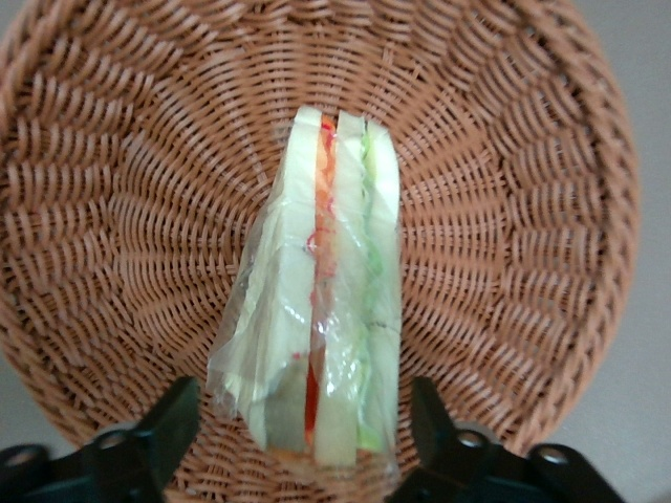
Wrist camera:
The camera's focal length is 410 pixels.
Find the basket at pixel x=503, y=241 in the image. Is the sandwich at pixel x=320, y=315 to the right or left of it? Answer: Left
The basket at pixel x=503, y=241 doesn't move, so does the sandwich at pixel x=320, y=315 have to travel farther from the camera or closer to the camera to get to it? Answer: Farther
